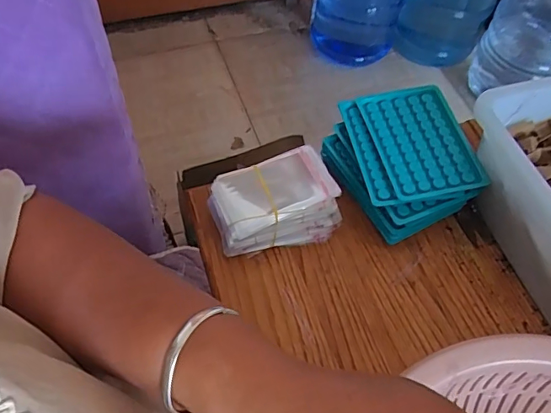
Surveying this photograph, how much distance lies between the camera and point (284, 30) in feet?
4.653

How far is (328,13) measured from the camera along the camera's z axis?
134.1 centimetres

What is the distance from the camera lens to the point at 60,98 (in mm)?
407

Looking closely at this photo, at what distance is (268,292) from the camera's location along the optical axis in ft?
1.469

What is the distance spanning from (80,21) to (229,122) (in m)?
0.871

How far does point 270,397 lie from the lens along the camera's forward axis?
7.55 inches

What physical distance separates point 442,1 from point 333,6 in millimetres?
282

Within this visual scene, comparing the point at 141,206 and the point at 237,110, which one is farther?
the point at 237,110

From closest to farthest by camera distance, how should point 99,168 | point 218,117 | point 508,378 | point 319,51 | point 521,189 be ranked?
point 508,378, point 521,189, point 99,168, point 218,117, point 319,51

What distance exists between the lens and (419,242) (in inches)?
18.95

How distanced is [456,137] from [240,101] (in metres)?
0.870

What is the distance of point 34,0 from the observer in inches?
13.81

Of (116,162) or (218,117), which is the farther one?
(218,117)

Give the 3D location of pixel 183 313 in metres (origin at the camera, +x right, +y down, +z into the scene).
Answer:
(-0.045, 0.052, 0.233)

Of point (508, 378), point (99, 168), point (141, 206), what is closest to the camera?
point (508, 378)

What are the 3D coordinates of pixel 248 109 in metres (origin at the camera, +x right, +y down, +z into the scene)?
(-0.074, -0.261, 1.303)

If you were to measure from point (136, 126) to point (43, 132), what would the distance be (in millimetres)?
817

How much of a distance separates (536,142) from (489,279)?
136 millimetres

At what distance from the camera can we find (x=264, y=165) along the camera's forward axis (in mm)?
461

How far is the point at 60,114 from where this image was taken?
41.7 cm

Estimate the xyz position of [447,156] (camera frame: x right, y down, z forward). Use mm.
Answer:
(170, -49, 474)

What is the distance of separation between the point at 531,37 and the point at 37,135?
1206 mm

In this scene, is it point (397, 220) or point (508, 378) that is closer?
point (508, 378)
